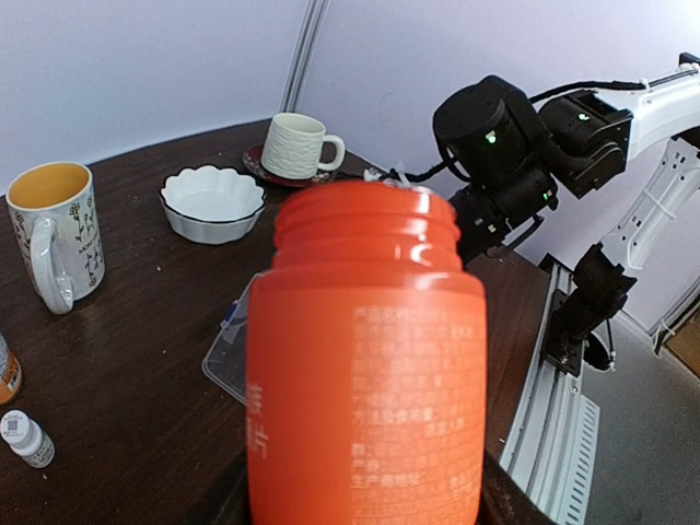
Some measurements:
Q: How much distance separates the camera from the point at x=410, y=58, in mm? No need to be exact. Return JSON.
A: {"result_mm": 675}
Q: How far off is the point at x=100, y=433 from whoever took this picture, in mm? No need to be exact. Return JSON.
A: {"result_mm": 227}
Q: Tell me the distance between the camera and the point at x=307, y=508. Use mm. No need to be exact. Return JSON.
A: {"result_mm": 54}
